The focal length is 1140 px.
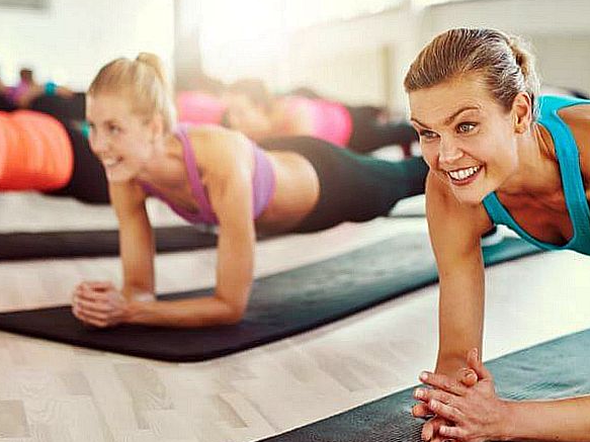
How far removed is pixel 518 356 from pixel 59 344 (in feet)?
3.43

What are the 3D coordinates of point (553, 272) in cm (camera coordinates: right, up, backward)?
(83, -17, -361)

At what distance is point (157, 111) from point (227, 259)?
380 mm

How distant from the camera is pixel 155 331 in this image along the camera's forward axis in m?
2.71

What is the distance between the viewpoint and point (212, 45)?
20.2 ft

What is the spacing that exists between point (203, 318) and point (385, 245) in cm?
133

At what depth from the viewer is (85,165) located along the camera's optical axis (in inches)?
161

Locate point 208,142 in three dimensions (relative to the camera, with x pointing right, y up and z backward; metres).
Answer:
(-0.20, 0.19, -2.70)

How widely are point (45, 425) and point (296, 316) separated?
3.12 ft

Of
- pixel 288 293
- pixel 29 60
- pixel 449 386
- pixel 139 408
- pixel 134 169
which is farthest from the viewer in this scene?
pixel 29 60

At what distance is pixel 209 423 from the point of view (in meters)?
2.07

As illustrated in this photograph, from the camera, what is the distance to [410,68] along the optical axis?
171 cm

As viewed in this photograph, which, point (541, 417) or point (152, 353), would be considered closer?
point (541, 417)

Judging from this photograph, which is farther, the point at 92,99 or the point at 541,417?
the point at 92,99

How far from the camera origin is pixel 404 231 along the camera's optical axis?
442 cm

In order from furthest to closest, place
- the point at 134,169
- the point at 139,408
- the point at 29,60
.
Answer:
the point at 29,60 → the point at 134,169 → the point at 139,408

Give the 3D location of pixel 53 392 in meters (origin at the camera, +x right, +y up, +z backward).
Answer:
(-0.47, -0.34, -2.26)

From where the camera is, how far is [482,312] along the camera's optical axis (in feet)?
6.37

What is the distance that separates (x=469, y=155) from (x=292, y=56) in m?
4.51

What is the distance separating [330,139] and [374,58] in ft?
2.20

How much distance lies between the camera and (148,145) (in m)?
2.56

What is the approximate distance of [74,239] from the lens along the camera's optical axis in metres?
4.22

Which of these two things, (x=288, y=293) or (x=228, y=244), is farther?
(x=288, y=293)
